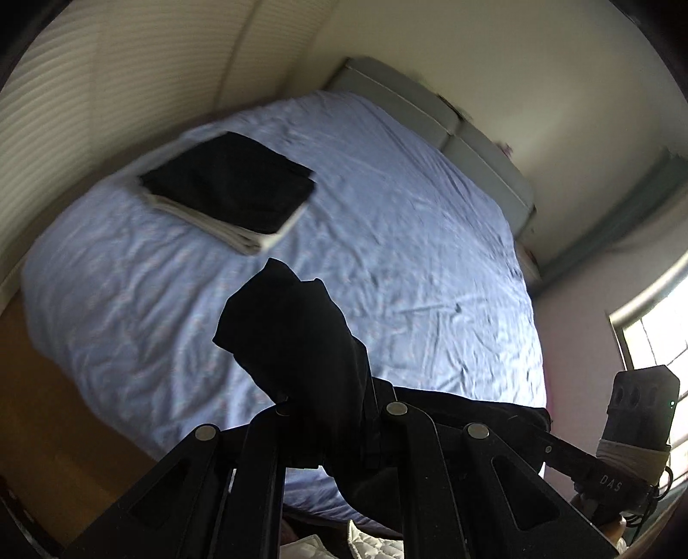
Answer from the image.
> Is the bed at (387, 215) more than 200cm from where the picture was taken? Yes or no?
no
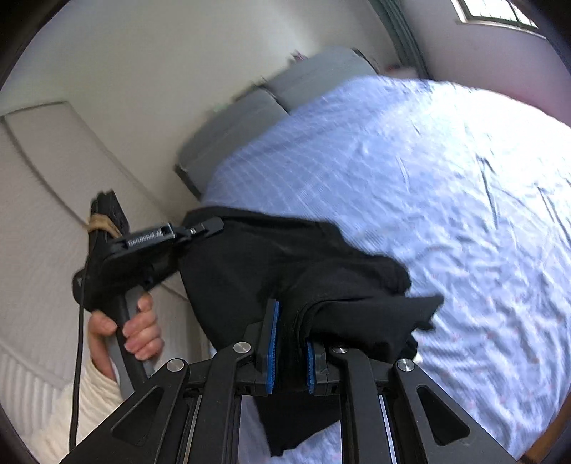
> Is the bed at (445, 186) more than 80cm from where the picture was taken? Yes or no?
no
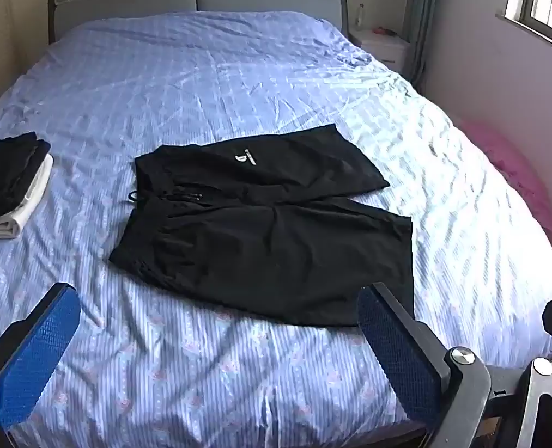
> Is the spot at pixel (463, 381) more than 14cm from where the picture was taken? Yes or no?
no
